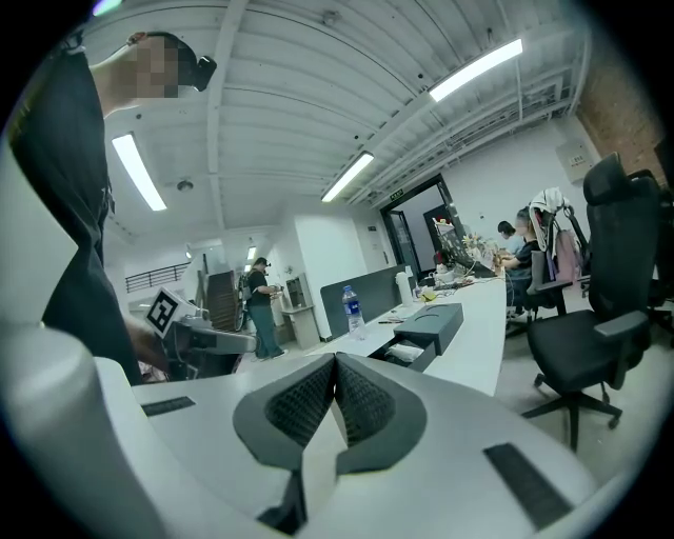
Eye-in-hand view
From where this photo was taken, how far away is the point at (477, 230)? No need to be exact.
approximately 8 feet

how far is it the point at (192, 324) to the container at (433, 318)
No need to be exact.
approximately 2 feet

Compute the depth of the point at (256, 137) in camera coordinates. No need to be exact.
approximately 5 feet

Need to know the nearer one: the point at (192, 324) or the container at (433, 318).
the point at (192, 324)

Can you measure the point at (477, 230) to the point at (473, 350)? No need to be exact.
approximately 11 feet

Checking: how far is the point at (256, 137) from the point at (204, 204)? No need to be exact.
approximately 5 feet

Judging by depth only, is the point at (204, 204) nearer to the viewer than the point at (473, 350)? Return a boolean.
false

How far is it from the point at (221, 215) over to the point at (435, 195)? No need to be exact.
approximately 15 feet

